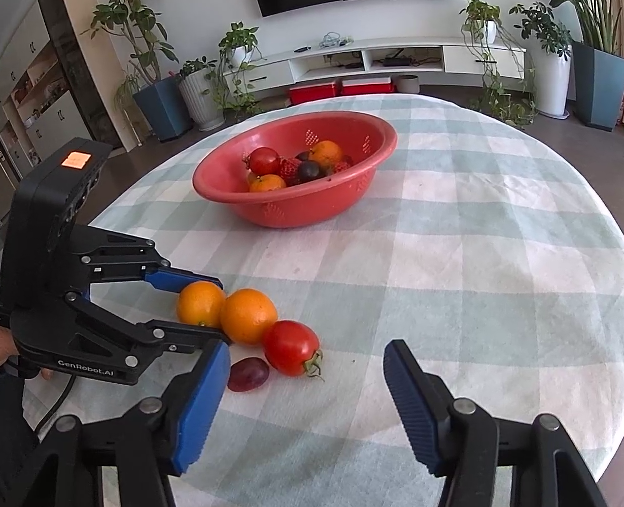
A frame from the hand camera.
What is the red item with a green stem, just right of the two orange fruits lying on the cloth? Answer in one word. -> Tomato
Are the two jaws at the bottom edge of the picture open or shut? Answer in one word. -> Open
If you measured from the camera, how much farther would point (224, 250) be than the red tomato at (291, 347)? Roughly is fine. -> 12 cm
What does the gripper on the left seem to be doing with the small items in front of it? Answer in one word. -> Grasping
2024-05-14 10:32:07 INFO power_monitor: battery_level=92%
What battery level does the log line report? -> 92%
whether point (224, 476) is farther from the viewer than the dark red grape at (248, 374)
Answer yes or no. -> no
